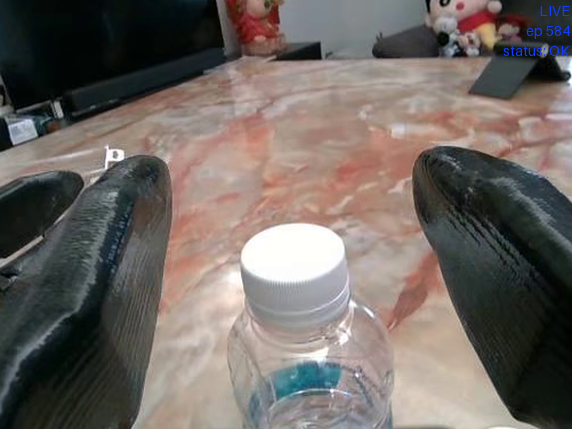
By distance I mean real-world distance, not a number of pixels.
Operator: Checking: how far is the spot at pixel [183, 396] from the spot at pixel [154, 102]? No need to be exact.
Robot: around 79 cm
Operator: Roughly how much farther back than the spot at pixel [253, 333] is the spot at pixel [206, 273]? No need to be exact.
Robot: around 23 cm
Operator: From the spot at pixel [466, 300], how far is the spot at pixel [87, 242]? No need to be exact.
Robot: around 6 cm
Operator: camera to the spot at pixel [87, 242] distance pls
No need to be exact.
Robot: around 6 cm
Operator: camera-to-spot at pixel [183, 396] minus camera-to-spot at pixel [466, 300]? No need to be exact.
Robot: around 18 cm
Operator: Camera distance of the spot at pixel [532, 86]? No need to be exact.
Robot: around 68 cm
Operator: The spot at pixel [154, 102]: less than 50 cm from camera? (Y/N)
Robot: N
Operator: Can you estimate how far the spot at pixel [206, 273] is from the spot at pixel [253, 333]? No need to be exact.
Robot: around 23 cm
